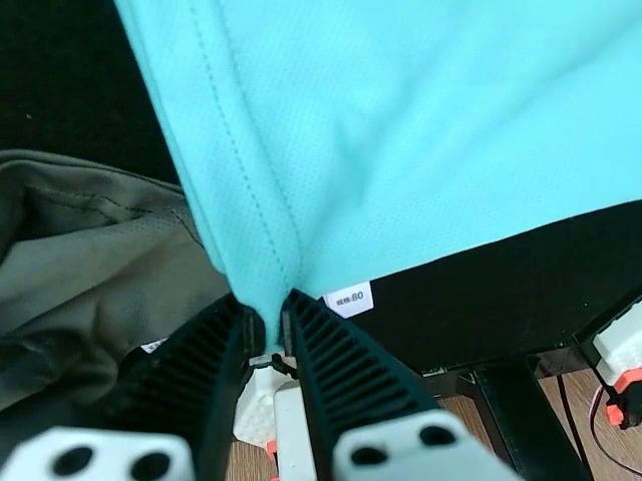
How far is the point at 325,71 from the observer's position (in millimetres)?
129

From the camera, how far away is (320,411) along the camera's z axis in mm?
87

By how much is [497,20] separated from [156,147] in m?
0.109

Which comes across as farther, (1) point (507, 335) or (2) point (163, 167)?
(1) point (507, 335)

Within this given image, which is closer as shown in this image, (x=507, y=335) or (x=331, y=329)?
(x=331, y=329)

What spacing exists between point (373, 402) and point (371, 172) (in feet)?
0.261

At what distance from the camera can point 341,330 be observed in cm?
10.8

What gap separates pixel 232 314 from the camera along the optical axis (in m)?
0.119

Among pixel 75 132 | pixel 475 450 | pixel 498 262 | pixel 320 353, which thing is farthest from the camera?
pixel 498 262

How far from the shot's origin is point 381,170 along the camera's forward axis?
0.482ft

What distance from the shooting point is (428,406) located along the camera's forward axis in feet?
0.278

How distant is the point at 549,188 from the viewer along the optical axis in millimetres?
158

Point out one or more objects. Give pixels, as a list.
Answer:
- small white label [349,298]

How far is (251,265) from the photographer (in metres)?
0.131

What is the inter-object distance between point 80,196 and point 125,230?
0.018 meters

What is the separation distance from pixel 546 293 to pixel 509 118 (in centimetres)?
10.8

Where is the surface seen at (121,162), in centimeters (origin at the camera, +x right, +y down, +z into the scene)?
(-6.2, -2.3, 15.1)

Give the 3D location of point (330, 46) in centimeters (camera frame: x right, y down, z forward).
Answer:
(0.6, -5.1, 12.5)
